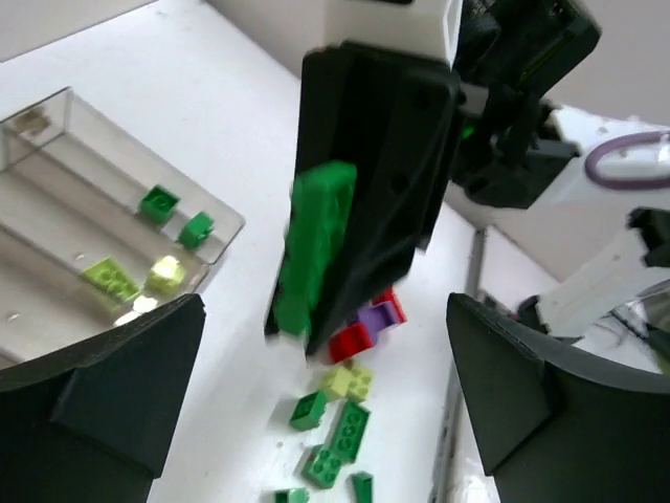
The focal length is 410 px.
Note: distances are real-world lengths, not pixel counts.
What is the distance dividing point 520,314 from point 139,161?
22.93 inches

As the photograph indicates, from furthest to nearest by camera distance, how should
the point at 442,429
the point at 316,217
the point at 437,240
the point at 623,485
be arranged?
1. the point at 437,240
2. the point at 442,429
3. the point at 316,217
4. the point at 623,485

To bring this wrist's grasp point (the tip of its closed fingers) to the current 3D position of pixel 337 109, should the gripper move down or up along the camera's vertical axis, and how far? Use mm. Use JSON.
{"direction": "up", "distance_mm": 78}

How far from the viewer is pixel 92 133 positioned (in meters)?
0.45

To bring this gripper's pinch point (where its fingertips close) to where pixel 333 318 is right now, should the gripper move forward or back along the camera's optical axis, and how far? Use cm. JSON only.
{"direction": "forward", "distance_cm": 1.9}

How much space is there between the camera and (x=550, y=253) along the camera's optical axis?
89.0 centimetres

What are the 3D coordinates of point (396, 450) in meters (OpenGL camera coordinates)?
(0.073, -0.240, -0.508)

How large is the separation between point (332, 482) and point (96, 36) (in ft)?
2.08

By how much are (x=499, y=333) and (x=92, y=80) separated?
0.59 meters

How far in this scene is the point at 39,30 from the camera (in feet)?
1.57

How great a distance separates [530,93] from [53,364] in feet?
0.85

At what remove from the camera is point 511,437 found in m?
0.10

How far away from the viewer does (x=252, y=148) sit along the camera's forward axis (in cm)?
61.3

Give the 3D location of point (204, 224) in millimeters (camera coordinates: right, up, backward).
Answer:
(-153, 37, -469)

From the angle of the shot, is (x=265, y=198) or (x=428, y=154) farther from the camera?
(x=265, y=198)

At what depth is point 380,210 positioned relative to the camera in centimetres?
16.9

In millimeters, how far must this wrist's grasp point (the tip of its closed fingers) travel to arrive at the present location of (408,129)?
76

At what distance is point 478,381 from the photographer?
11.7cm

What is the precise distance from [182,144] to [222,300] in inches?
8.84

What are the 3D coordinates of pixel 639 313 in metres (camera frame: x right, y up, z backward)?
(0.771, -0.144, -1.038)

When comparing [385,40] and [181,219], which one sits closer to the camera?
[385,40]

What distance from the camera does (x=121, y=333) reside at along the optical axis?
105 millimetres

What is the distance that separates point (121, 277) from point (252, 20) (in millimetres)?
589

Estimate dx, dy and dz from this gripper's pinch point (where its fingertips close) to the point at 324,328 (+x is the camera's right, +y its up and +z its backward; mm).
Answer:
(0, -13, -18)

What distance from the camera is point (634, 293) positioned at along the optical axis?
476 mm

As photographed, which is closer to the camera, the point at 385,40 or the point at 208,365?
the point at 385,40

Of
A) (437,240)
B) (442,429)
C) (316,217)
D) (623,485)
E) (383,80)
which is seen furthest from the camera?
(437,240)
